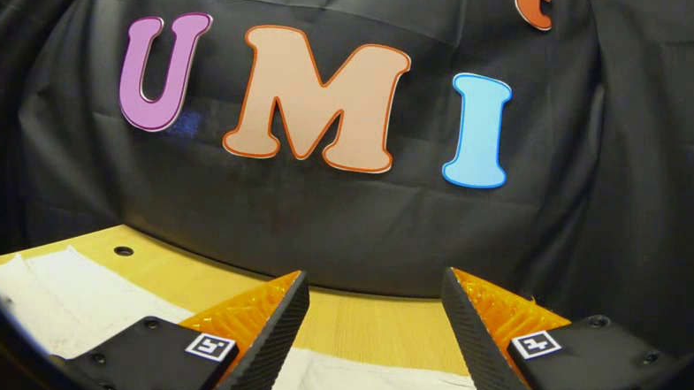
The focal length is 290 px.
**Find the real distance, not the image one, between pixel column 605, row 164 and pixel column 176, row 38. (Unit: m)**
1.329

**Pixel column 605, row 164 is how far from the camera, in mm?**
642

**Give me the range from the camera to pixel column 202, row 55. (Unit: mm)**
512

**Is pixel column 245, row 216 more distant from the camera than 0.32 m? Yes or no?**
Yes

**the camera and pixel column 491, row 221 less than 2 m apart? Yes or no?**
Yes

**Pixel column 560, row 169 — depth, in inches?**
25.2

